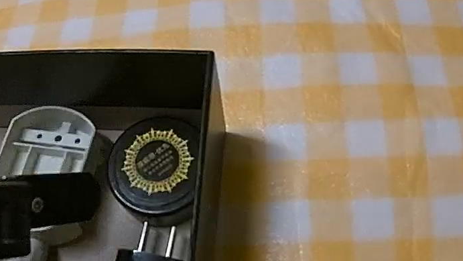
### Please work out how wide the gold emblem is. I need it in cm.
3.3 cm

